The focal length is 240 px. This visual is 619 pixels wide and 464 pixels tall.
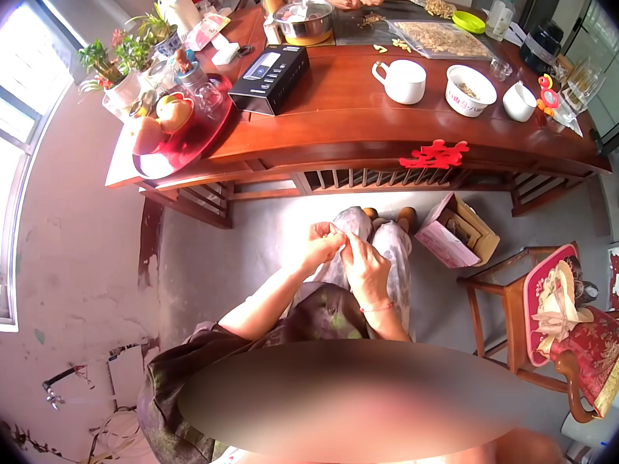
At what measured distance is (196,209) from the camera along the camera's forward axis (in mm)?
878

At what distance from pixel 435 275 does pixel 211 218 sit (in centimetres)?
106.3

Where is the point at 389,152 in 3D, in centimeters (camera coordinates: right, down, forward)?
(25.7, -25.5, 70.6)

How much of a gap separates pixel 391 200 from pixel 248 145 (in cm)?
81.7

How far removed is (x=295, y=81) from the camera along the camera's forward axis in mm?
448

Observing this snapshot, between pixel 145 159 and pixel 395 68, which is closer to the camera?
pixel 395 68

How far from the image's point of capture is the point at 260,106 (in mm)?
430

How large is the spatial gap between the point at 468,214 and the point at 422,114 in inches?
25.08

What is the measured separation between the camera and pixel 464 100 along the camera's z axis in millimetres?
342

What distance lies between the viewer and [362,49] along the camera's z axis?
461mm

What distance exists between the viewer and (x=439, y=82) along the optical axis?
15.78 inches

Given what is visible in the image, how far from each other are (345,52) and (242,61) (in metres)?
0.28

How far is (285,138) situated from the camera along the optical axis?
42.7 cm

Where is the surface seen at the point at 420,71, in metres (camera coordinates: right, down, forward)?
(0.212, -0.307, 0.341)

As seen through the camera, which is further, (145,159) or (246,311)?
(145,159)

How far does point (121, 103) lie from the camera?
1.497 feet

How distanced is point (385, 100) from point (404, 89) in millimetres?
66

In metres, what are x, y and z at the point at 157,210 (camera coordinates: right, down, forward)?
(-0.912, -0.126, 1.214)

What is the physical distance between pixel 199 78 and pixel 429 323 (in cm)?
127.1

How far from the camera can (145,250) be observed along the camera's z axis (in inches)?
43.18
